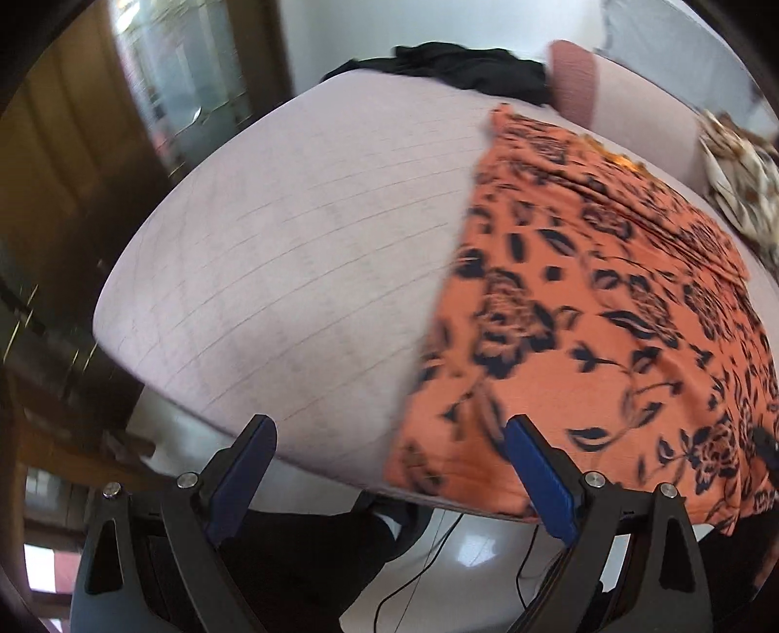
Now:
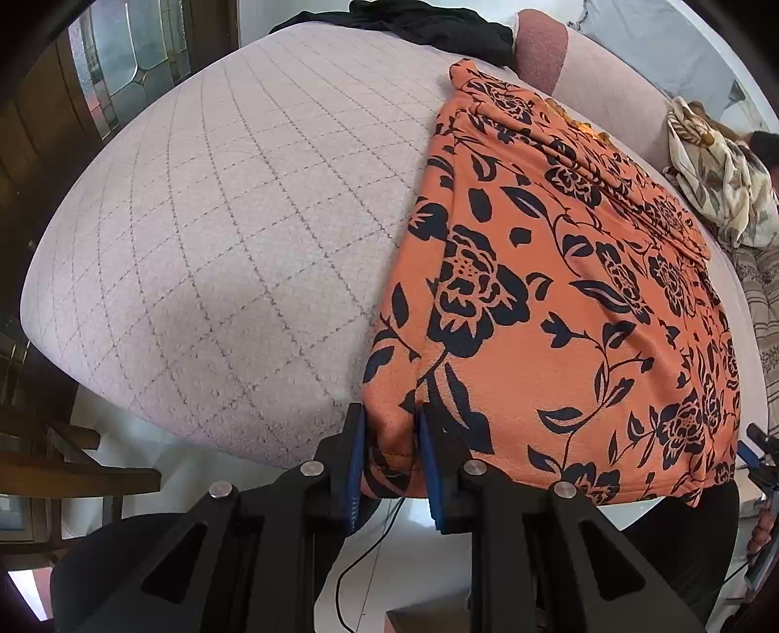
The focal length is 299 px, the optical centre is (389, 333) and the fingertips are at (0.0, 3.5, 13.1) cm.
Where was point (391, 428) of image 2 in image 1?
[434, 436]
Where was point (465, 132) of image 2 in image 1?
[504, 179]
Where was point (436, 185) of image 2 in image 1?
[477, 232]
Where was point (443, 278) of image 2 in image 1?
[481, 312]
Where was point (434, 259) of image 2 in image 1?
[474, 297]
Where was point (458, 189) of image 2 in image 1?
[497, 234]
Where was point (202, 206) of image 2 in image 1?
[277, 248]
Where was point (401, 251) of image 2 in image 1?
[447, 291]
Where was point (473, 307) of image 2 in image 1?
[508, 337]
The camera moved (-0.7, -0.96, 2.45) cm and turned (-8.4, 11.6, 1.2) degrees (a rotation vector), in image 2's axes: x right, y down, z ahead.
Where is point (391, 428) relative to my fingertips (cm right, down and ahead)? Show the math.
In image 1: (434, 436)
Lens distortion: small
Corrected for the turn = (434, 436) rotated by (8.4, -11.6, -1.2) degrees = (374, 388)
Disparity in y = 388 - 428 = -40 px
Pixels from centre = 388 - 333 = 55 px
Depth = (focal length · move down - pixels from centre · move ahead) / disparity = (299 · (-0.96) - 55 · 2.45) / (-40) = (-287.04 - 134.75) / (-40) = -421.79 / (-40) = 10.5 cm
Right of the camera = (x - centre x) · depth / focal length = (391 - 389) · 10.5 / 299 = 0.1 cm
Down from the camera = (y - centre y) · depth / focal length = (428 - 333) · 10.5 / 299 = 3.3 cm
Offset = (right, down, depth) - fingertips = (0.1, 3.3, 10.5) - (0.0, 3.5, 13.1) = (0.1, -0.2, -2.6) cm
Is that point where the fingertips would close? yes
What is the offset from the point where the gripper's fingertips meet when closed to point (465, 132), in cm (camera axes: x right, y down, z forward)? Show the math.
In image 1: (504, 179)
Lens distortion: too large to triangulate
Depth ≈ 19.3 cm
Right of the camera ≈ 6.1 cm
Down from the camera ≈ -16.0 cm
Offset = (right, down, depth) - fingertips = (6.1, -16.0, 19.3) - (0.0, 3.5, 13.1) = (6.1, -19.5, 6.2) cm
Is that point where the fingertips would close? no
